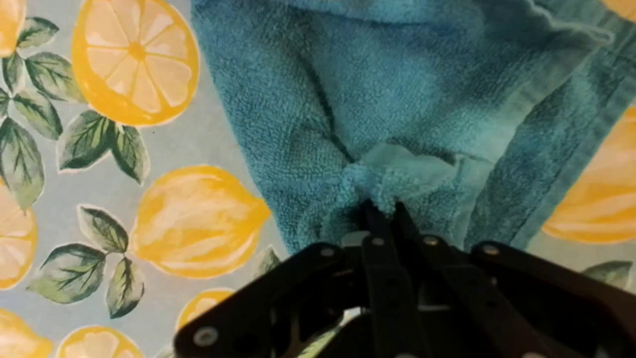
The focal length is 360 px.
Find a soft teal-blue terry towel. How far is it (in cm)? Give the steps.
Pixel: (438, 105)
Endpoints: (232, 126), (610, 126)
Apparent size = 610 - 232 = 378 px
Physical size ≈ 18.2 cm
Distance = focal length · physical size / apparent size = 360 · 18.2 / 378 = 17.3 cm
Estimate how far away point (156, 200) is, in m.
0.216
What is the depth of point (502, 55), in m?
0.169
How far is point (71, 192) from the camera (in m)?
0.224
